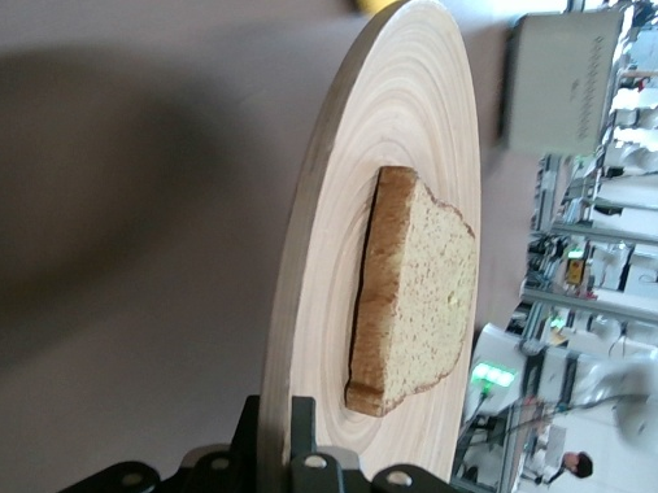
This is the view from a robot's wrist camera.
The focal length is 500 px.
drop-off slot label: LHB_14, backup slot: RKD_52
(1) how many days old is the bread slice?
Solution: Can't tell from a photo.
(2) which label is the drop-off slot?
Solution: LHB_14
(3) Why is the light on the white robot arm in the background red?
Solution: It's not red, the light on that arm is glowing green.
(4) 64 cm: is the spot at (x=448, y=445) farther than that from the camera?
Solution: No
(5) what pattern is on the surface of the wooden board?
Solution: It has curved, ring-like wood grain lines.
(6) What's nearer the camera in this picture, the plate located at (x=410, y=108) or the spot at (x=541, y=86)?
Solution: Looks like the plate located at (x=410, y=108).
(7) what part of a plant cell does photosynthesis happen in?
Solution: the chloroplasts
